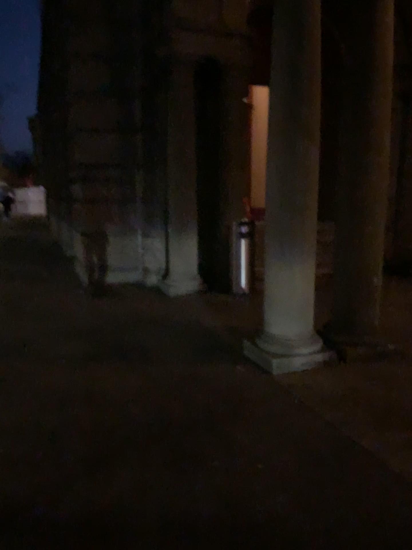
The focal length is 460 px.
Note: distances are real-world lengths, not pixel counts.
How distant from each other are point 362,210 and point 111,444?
2.68 m

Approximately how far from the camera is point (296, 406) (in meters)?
3.06

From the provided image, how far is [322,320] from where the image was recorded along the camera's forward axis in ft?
13.3

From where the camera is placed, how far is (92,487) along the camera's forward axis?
2.26 meters

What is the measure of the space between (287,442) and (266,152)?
2129mm

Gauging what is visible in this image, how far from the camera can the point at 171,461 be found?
8.07ft

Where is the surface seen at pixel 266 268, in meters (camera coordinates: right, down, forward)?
(0.50, 0.00, 3.75)

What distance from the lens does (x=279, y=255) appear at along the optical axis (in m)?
3.69

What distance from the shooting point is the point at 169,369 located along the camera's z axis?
147 inches

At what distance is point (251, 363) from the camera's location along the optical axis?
151 inches

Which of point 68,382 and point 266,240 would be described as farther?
point 266,240

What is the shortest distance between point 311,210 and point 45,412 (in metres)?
2.41

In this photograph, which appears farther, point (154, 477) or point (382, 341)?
point (382, 341)

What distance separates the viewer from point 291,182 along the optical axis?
357cm

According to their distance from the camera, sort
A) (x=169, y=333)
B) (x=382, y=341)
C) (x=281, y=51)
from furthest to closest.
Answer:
(x=169, y=333)
(x=382, y=341)
(x=281, y=51)

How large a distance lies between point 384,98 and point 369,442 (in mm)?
2619

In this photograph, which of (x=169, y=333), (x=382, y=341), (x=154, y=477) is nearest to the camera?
(x=154, y=477)

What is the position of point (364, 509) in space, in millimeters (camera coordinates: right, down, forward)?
(717, 1077, 2066)

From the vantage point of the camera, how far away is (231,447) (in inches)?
102

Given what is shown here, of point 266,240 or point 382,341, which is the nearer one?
point 266,240

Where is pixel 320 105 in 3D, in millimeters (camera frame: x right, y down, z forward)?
(899, -1282, 3609)

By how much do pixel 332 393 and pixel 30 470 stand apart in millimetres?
1997

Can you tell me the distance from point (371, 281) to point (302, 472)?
2040 millimetres
